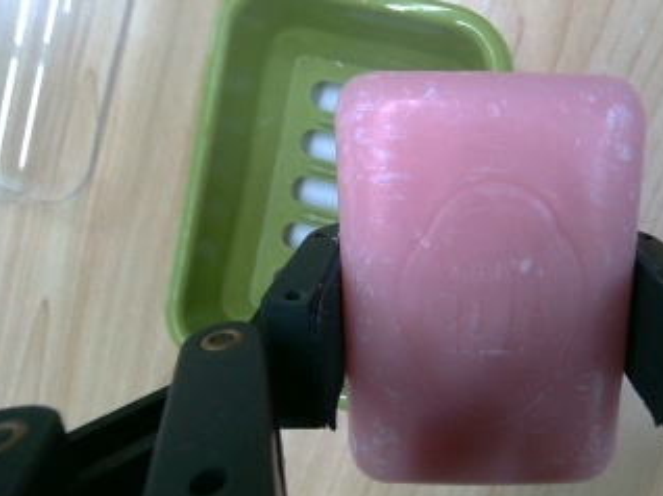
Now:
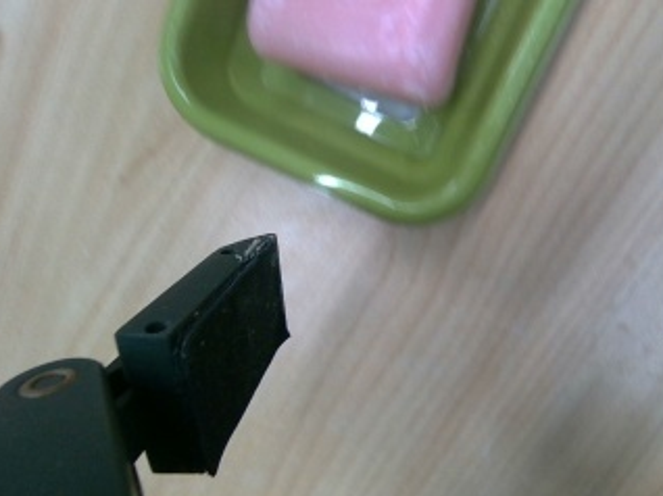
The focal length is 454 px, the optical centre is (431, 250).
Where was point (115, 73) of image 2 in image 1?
[136, 314]
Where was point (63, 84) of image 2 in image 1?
[98, 330]
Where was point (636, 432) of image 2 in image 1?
out of view
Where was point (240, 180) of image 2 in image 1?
hidden
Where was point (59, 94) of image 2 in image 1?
[95, 339]
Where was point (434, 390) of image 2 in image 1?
out of view
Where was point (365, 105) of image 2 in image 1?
hidden
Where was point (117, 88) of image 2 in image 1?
[139, 325]
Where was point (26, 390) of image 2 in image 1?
on the gripper
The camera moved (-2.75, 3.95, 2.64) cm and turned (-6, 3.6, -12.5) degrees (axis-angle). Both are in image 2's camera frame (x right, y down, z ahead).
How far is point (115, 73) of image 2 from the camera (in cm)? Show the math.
Match in image 1: (136, 314)
Lens distortion: small
Corrected for the turn = (136, 314) rotated by (6, -3.6, 12.5) degrees = (92, 197)
Parallax in y = 197 − 73 = 124 px
Pixels from centre = 197 − 250 = -53 px
Depth = (focal length × move down − pixels from centre × move ahead) / parallax = (454 × 3.95 − (-53) × 2.64) / 124 = (1793.3 − (-139.92)) / 124 = 1933.22 / 124 = 15.6 cm
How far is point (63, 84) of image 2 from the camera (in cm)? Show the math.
Match in image 1: (98, 330)
Lens distortion: small
Corrected for the turn = (98, 330) rotated by (6, -3.6, 12.5) degrees = (49, 205)
Parallax in y = 205 − 84 = 121 px
Pixels from centre = 205 − 250 = -45 px
Depth = (focal length × move down − pixels from centre × move ahead) / parallax = (454 × 3.95 − (-45) × 2.64) / 121 = (1793.3 − (-118.8)) / 121 = 1912.1 / 121 = 15.8 cm
